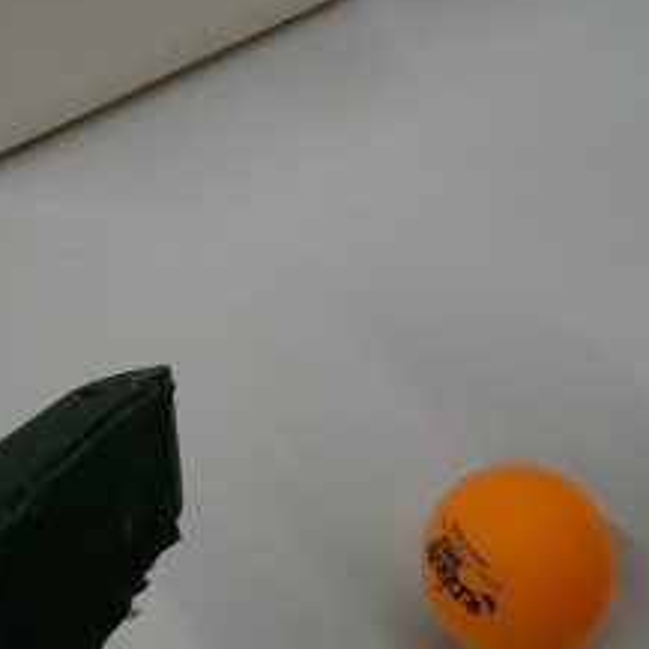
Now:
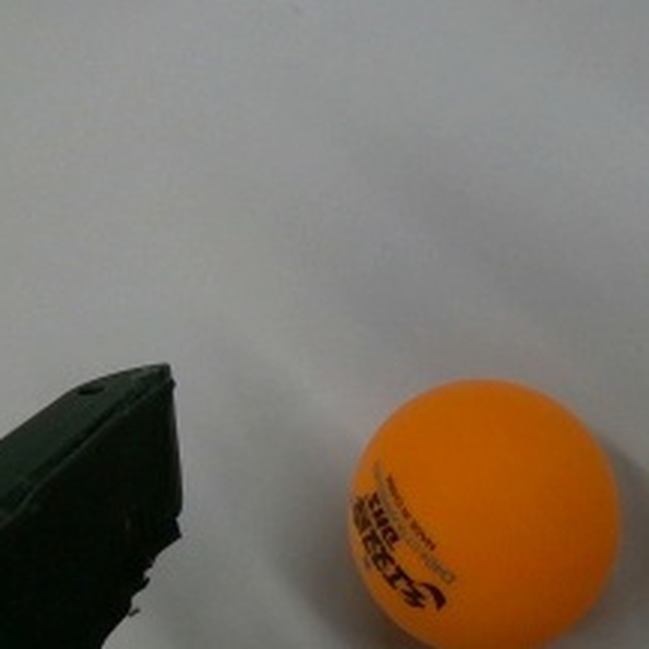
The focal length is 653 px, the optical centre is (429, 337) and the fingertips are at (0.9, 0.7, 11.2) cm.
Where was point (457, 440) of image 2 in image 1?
[500, 497]
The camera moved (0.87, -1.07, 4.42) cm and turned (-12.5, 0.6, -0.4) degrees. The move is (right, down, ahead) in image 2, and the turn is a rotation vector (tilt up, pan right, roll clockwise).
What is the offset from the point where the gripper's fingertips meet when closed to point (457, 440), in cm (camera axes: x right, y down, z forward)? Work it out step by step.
Same point in image 1: (500, 497)
Lens distortion: small
Without the rotation = (500, 497) rotated by (12.5, -0.6, 0.4) degrees = (491, 352)
Parallax in y = 352 - 440 = -88 px
Pixels from centre = 352 - 337 = 15 px
Depth = (focal length * move down - pixels from centre * move ahead) / parallax = (653 * (-1.07) - 15 * 4.42) / (-88) = (-698.71 - 66.3) / (-88) = -765.01 / (-88) = 8.7 cm
Right of the camera = (x - centre x) * depth / focal length = (457 - 429) * 8.7 / 653 = 0.4 cm
Down from the camera = (y - centre y) * depth / focal length = (440 - 337) * 8.7 / 653 = 1.4 cm
Offset = (right, down, depth) - fingertips = (0.4, 1.4, 8.7) - (0.9, 0.7, 11.2) = (-0.5, 0.7, -2.5) cm
Between the fingers? maybe
